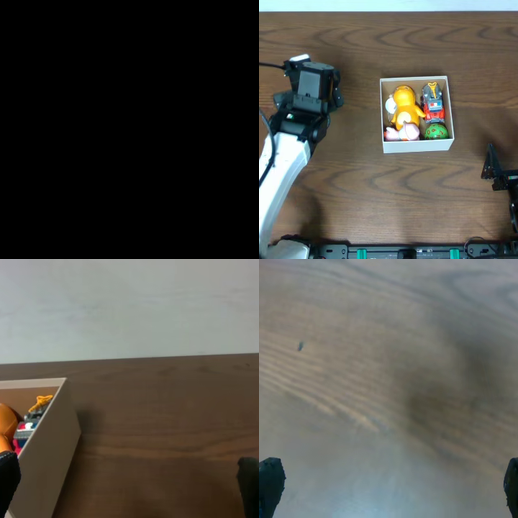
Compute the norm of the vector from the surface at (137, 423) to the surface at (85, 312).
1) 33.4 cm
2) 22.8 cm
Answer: 1
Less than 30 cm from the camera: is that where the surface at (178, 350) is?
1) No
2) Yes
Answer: 1
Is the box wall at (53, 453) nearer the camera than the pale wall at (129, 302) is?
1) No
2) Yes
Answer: 2
